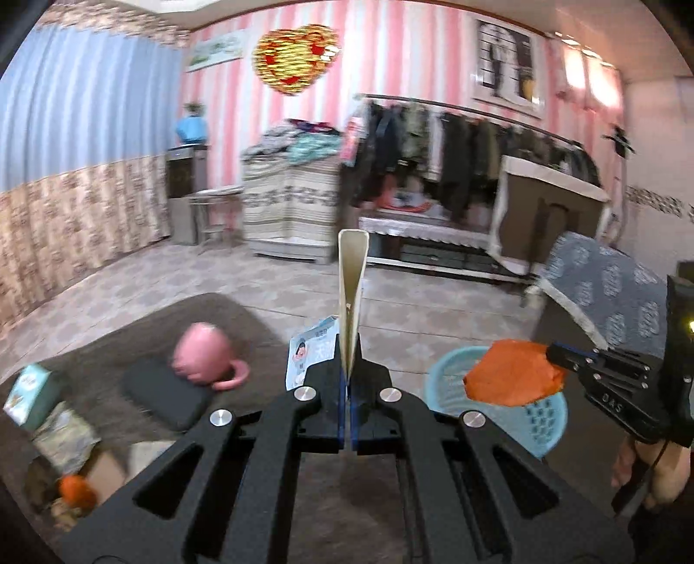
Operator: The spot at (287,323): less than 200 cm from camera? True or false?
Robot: True.
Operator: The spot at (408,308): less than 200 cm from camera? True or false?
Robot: True.
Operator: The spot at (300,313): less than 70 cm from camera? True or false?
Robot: False.
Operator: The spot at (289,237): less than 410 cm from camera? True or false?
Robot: True.
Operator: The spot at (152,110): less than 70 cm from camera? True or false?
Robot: False.
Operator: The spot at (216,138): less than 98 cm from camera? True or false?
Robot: False.
